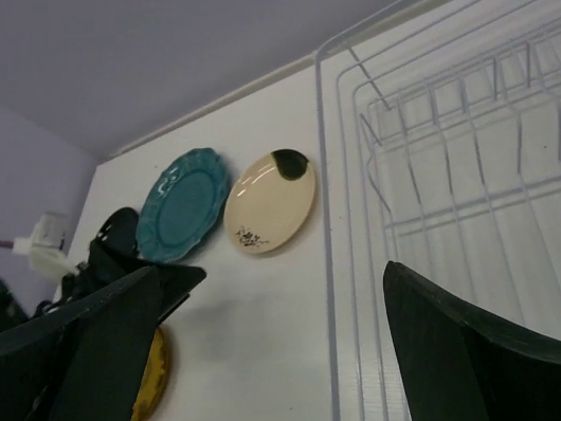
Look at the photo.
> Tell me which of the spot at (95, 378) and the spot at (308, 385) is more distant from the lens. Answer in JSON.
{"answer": "spot at (308, 385)"}
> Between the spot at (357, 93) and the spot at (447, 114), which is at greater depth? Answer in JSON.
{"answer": "spot at (357, 93)"}
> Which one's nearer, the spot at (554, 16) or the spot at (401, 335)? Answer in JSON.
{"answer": "spot at (401, 335)"}
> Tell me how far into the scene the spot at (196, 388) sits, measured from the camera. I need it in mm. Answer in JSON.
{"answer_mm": 509}
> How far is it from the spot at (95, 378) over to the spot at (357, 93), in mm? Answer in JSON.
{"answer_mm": 522}
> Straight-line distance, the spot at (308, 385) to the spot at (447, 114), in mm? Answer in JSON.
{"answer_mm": 325}
